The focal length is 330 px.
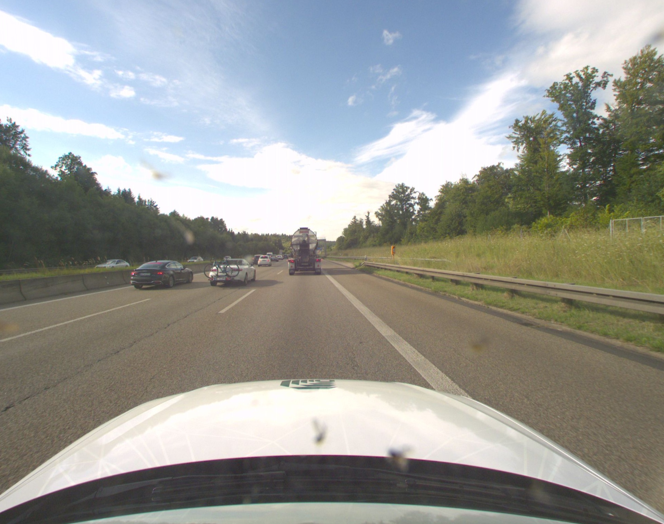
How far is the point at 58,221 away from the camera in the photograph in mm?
39231

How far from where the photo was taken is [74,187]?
44570mm

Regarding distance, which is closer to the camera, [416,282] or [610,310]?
[610,310]

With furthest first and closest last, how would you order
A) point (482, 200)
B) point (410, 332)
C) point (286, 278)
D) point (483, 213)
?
point (482, 200) > point (483, 213) > point (286, 278) > point (410, 332)

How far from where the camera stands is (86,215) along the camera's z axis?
43796 millimetres

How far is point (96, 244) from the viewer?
167 feet

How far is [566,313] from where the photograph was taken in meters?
7.46

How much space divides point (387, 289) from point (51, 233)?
144 feet

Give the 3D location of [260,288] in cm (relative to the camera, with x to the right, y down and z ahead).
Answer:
(-336, 121, 1517)

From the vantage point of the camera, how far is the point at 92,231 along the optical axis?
4514 cm

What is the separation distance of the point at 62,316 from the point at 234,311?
4539mm

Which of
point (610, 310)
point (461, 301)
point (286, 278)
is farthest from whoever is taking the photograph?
point (286, 278)

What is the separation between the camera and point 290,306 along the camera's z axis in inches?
384

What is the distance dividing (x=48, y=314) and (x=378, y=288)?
37.9ft

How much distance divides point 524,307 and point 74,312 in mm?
11908

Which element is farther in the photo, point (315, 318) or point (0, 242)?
point (0, 242)

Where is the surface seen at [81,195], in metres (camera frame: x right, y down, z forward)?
(-38.24, -9.99, 47.00)

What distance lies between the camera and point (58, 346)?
5.43 m

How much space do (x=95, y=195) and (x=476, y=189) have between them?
261 ft

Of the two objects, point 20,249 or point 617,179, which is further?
point 617,179

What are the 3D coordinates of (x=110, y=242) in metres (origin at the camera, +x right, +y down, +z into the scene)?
(-37.47, -3.29, 52.79)

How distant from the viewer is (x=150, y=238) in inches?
2495

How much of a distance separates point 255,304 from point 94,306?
5203mm
